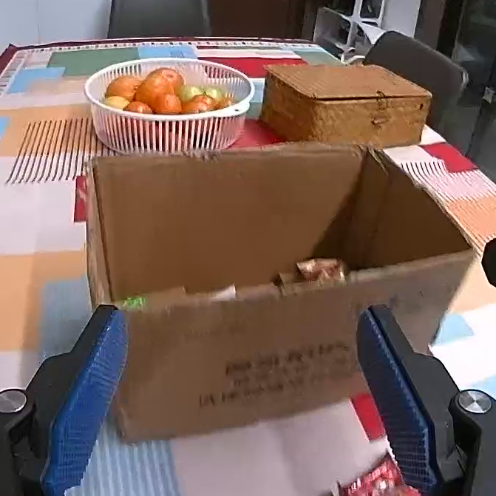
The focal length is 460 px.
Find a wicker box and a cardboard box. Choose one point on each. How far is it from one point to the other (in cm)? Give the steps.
Wicker box: pixel (310, 103), depth ≈ 62.7 cm
Cardboard box: pixel (171, 223), depth ≈ 35.9 cm
Difference across the image ≈ 21.7 cm
Depth difference = 62.7 - 35.9 = 26.8 cm
Straight-line distance = √(difference across the image² + depth difference²) = √(21.7² + 26.8²) = 34.5 cm
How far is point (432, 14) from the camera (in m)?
1.855
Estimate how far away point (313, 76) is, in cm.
70.1
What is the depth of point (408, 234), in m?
0.336
